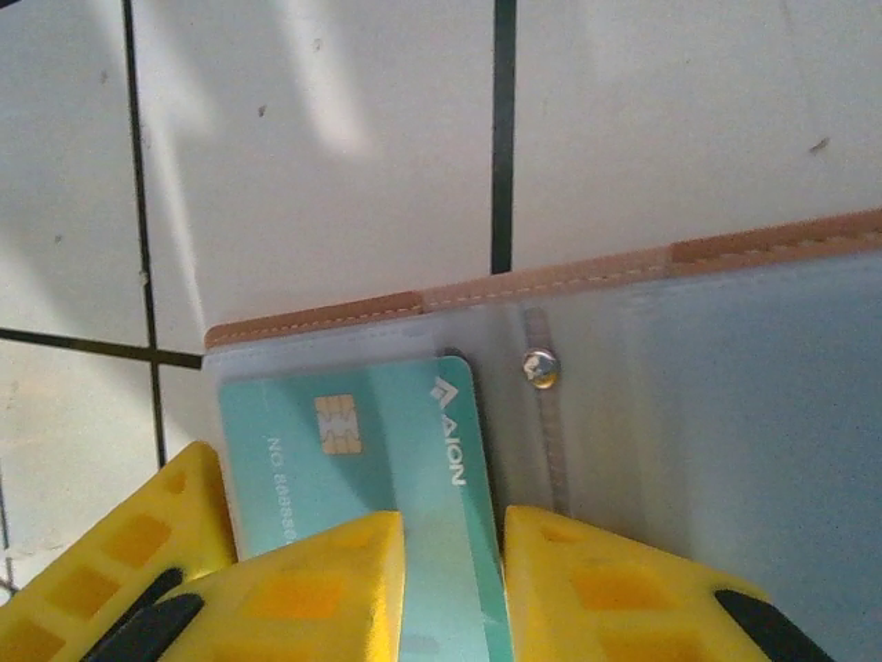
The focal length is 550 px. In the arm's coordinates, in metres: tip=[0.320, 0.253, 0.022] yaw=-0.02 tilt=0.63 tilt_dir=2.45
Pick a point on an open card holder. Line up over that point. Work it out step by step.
Open card holder: pixel (579, 287)
Going straight down, the gripper lands at: (458, 532)
Error right in the image ≈ 0.019 m
Error up in the image ≈ 0.041 m
Image right, in the arm's axes = (cos(yaw), sin(yaw)) = (cos(-0.02), sin(-0.02)) = (1.000, -0.020)
Image up, in the arm's axes = (-sin(yaw), cos(yaw)) = (0.020, 1.000)
Move = error right · image right + error up · image up = 0.019 · (1.000, -0.020) + 0.041 · (0.020, 1.000) = (0.020, 0.041) m
New position = tip + move = (0.320, 0.253) + (0.020, 0.041) = (0.340, 0.294) m
Length of the move = √(0.020² + 0.041²) = 0.046 m
Lined up to begin with (within 0.02 m)? 0.046 ≥ 0.02, so no
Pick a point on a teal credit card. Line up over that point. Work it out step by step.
Teal credit card: pixel (361, 442)
Going straight down, the gripper lands at: (458, 532)
Error right in the image ≈ -0.019 m
Error up in the image ≈ 0.014 m
Image right, in the arm's axes = (cos(yaw), sin(yaw)) = (cos(-0.02), sin(-0.02)) = (1.000, -0.020)
Image up, in the arm's axes = (-sin(yaw), cos(yaw)) = (0.020, 1.000)
Move = error right · image right + error up · image up = -0.019 · (1.000, -0.020) + 0.014 · (0.020, 1.000) = (-0.019, 0.014) m
New position = tip + move = (0.320, 0.253) + (-0.019, 0.014) = (0.301, 0.267) m
Length of the move = √((-0.019)² + 0.014²) = 0.024 m
Lined up to begin with (within 0.02 m)? 0.024 ≥ 0.02, so no
